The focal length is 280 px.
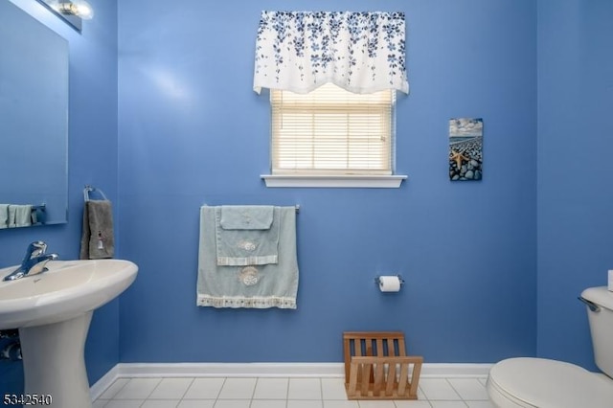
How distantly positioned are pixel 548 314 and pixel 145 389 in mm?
2388

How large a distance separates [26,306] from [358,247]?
1.43m

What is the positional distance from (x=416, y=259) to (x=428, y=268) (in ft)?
0.32

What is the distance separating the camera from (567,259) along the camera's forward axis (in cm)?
152

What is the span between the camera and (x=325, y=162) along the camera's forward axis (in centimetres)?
172

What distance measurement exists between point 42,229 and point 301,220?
48.8 inches

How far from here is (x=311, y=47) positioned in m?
1.62

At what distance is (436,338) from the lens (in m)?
1.70

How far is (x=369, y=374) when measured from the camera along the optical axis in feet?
4.95

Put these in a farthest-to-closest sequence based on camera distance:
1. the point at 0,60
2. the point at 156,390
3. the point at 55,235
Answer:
the point at 156,390 → the point at 55,235 → the point at 0,60

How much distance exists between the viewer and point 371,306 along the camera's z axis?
169cm

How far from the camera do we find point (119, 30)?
5.48 feet

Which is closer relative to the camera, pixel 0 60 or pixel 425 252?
pixel 0 60

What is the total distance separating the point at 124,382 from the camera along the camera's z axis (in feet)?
5.37

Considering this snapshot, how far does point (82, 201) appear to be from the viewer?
1.46 m

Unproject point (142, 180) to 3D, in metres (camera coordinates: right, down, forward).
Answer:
(-1.00, -0.14, 1.69)

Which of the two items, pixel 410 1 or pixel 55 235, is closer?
pixel 55 235

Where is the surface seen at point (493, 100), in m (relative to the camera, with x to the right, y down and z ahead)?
(1.14, -0.63, 1.68)

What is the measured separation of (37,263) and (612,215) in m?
2.46

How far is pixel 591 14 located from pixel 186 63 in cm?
219

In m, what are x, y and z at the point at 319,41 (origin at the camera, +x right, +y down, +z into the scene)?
(0.08, -0.95, 1.62)

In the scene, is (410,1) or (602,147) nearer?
(602,147)

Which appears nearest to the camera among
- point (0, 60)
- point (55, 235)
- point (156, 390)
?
point (0, 60)
